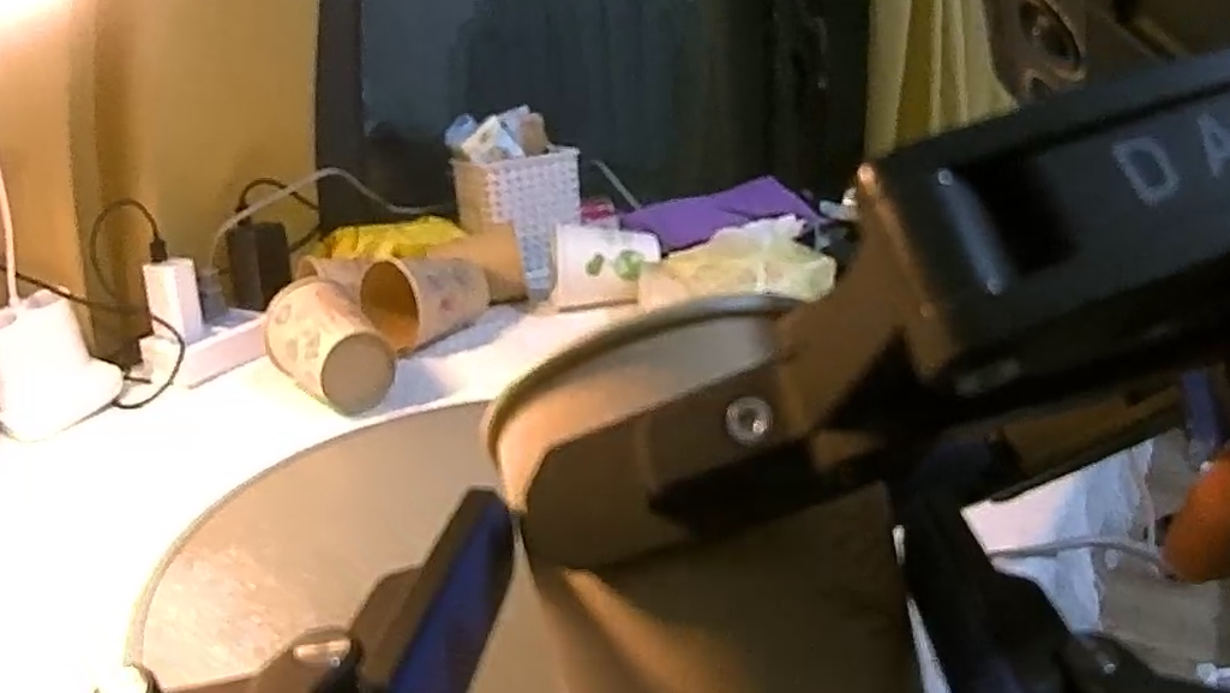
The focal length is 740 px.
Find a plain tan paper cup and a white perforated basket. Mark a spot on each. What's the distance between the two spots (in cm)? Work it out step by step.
Plain tan paper cup: pixel (743, 680), depth ~ 8.9 cm
White perforated basket: pixel (529, 192), depth ~ 65.0 cm
Gap across the image ~ 23.2 cm
Depth gap = 65.0 - 8.9 = 56.1 cm
Straight-line distance = sqrt(gap across the image**2 + depth gap**2) = sqrt(23.2**2 + 56.1**2) = 60.7 cm
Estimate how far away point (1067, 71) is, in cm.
12.6
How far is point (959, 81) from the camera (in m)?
1.208
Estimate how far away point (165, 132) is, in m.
0.446
